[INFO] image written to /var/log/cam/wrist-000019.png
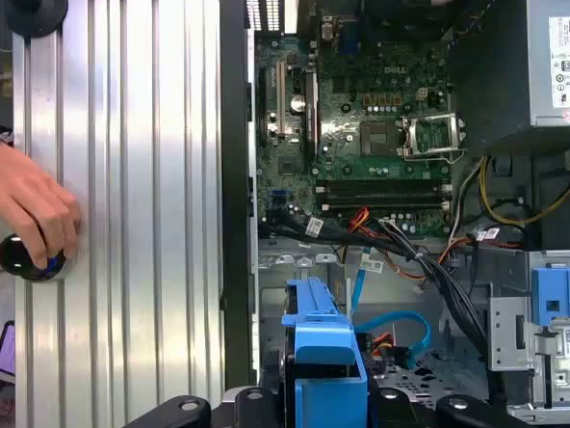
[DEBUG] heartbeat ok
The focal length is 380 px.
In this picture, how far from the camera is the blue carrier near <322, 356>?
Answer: The blue carrier near <322, 356> is at a depth of 11.2 centimetres.
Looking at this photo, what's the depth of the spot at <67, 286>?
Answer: The depth at the spot at <67, 286> is 47.1 centimetres.
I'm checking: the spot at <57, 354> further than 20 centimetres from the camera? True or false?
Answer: True
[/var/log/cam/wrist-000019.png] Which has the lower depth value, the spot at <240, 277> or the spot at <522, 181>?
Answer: From the camera's viewpoint, the closer of the spot at <240, 277> and the spot at <522, 181> is the spot at <240, 277>.
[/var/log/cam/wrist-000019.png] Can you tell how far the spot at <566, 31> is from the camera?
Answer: The z-distance from the camera to the spot at <566, 31> is 32.5 centimetres.
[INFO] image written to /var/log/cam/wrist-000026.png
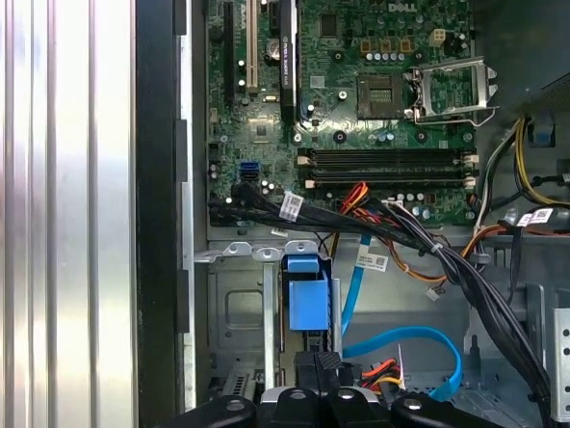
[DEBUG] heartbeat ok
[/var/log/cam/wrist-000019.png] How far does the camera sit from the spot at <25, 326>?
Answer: From the lens, the spot at <25, 326> is about 46.8 centimetres away.
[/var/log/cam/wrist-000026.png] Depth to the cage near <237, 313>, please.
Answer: The cage near <237, 313> has a depth from the camera of 35.6 centimetres.
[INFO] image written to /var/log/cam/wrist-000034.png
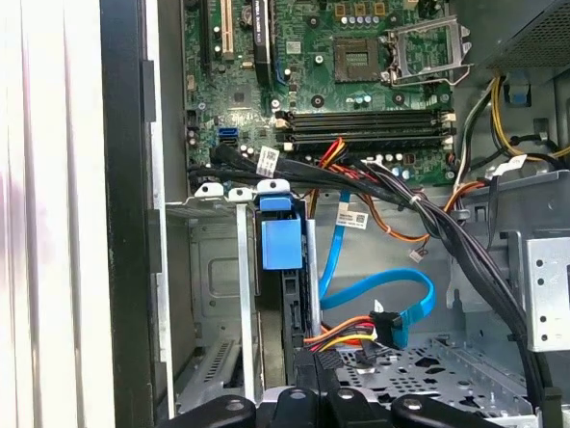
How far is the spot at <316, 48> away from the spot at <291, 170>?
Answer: The spot at <316, 48> and the spot at <291, 170> sit about 14.7 centimetres from each other.
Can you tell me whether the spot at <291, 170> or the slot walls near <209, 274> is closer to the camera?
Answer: Looking at the spot at <291, 170> and the slot walls near <209, 274>, the camera sits closer to the spot at <291, 170>.
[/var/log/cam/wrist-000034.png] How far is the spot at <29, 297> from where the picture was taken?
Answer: The z-distance from the camera to the spot at <29, 297> is 35.6 centimetres.
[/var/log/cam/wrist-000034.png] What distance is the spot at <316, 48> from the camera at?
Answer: The distance from the camera to the spot at <316, 48> is 35.5 centimetres.
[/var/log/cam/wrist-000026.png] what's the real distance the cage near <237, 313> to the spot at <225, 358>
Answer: Measured point to point, the cage near <237, 313> and the spot at <225, 358> are 4.3 centimetres apart.
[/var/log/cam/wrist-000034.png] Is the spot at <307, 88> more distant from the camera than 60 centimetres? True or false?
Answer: False
